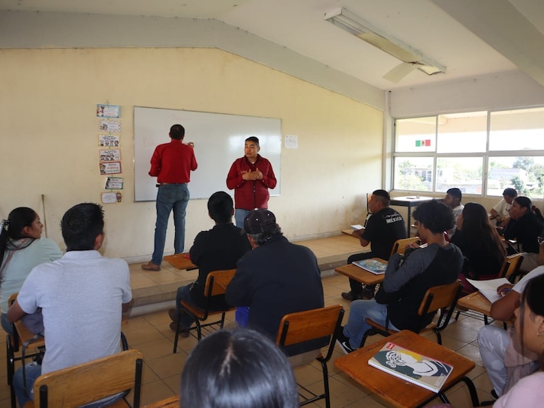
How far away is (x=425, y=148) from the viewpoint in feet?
26.5

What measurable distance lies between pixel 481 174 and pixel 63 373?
24.5ft

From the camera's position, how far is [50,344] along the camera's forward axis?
1.63 metres

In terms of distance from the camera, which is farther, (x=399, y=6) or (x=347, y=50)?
(x=347, y=50)

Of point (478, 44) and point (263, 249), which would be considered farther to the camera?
point (478, 44)

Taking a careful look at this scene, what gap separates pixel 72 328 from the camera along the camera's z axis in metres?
1.63

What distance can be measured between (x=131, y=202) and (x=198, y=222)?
1.04 m

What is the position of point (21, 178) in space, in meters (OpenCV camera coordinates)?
(-2.72, -0.27, 4.54)

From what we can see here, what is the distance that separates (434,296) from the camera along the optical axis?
238 cm

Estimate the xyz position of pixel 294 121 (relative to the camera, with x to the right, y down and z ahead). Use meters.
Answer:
(0.38, -1.36, 6.89)

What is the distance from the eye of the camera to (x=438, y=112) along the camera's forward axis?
773cm

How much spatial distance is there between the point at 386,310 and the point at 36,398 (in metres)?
1.99

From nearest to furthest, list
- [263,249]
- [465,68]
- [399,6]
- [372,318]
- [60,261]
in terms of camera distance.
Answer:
[60,261] → [263,249] → [372,318] → [399,6] → [465,68]

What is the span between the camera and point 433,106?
25.4 ft

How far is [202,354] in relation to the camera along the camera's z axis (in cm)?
67

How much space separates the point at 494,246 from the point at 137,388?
2933 mm

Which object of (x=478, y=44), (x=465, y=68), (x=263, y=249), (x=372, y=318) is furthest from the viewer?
(x=465, y=68)

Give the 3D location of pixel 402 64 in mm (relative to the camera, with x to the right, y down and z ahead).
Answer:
(2047, -2191, 6580)

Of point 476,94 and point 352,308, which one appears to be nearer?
point 352,308

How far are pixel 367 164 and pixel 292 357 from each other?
6552 millimetres

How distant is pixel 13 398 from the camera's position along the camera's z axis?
2.11 metres

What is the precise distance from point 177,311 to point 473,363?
2140mm

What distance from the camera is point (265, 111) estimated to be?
6.50 meters
